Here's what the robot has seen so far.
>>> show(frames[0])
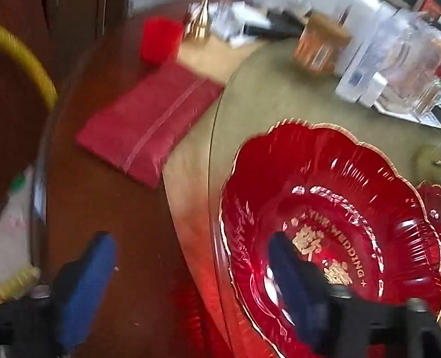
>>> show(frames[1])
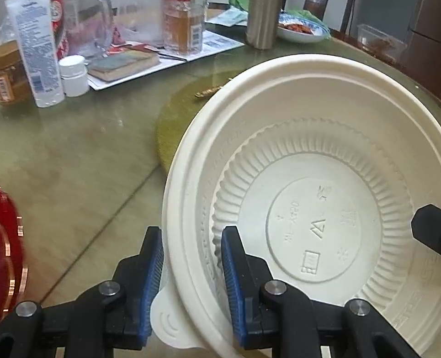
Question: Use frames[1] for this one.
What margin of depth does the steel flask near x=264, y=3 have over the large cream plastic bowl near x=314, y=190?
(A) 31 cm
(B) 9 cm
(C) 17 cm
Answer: A

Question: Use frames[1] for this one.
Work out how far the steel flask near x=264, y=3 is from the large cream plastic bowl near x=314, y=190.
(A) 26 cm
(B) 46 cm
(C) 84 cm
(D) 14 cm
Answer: B

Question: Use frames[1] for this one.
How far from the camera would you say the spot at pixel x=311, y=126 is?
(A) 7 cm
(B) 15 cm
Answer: B

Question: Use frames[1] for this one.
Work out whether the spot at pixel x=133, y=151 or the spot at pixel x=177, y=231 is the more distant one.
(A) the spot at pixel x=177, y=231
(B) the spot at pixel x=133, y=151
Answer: B

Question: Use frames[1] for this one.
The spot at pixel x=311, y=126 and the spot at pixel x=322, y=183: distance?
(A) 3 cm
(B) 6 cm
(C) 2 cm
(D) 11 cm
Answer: A

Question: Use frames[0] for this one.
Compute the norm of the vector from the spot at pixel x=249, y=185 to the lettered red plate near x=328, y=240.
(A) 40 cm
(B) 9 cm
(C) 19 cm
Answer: B

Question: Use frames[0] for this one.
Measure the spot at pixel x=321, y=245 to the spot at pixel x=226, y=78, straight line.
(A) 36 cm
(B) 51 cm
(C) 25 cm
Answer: C

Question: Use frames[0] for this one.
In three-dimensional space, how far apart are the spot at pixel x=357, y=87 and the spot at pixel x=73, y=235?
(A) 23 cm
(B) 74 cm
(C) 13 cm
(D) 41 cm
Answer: D

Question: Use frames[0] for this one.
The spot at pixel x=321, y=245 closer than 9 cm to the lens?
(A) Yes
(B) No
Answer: B

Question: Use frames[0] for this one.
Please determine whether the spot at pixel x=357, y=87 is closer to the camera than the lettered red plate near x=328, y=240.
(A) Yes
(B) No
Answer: B

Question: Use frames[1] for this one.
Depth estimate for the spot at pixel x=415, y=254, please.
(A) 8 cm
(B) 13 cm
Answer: B

